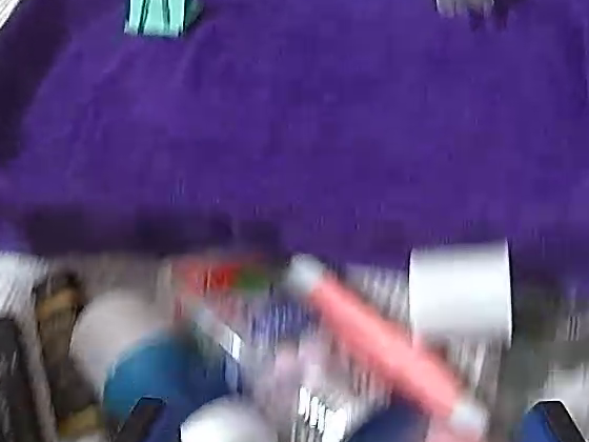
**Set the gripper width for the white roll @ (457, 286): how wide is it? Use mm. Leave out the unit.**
32

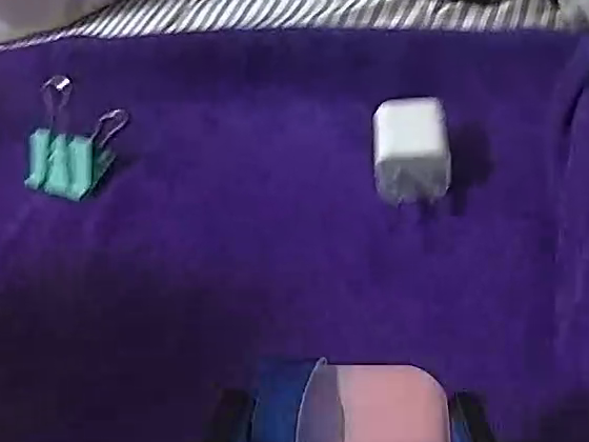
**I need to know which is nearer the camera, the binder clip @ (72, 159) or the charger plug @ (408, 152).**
charger plug

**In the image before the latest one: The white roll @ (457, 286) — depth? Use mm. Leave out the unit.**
193

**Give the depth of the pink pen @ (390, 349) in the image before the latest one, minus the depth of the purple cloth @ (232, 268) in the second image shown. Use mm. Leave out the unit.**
-44

